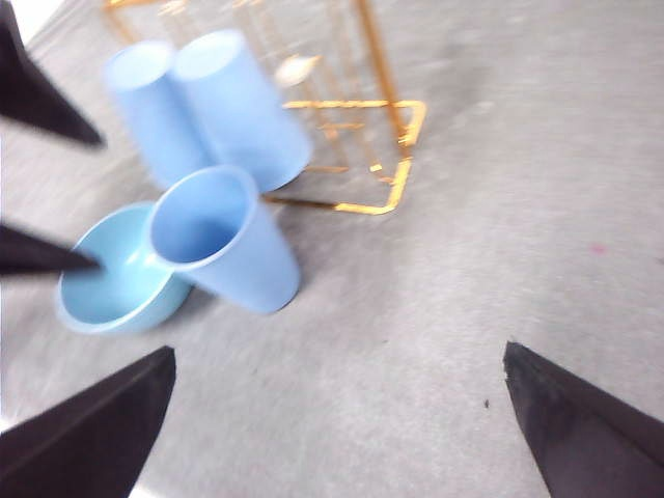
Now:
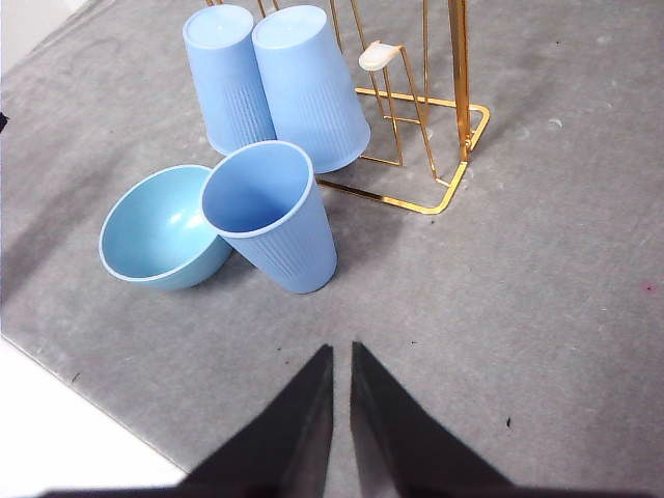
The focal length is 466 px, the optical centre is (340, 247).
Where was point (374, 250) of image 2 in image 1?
[333, 258]
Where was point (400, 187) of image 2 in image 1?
[350, 192]
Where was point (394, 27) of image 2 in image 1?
[321, 37]
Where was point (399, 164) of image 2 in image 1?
[346, 170]
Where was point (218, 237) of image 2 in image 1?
[175, 270]
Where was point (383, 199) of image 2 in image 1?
[335, 206]
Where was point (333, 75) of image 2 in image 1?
[261, 94]
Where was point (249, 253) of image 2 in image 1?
[208, 281]
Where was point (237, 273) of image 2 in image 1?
[202, 303]
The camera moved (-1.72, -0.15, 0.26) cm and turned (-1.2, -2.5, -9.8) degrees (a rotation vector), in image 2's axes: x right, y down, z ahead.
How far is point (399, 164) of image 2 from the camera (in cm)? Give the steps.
Same point in image 1: (346, 170)
Lens distortion: small
Without the rotation = (346, 170) rotated by (1.2, 2.5, 9.8) degrees = (380, 164)
Shift in x = 380 - 399 = -19 px
Pixels from centre = 380 - 340 = 40 px
Depth = (focal length * move right - pixels from centre * move ahead) / shift = (466 * (-1.72) - 40 * 0.26) / (-19) = (-801.52 - 10.4) / (-19) = -811.92 / (-19) = 42.7 cm
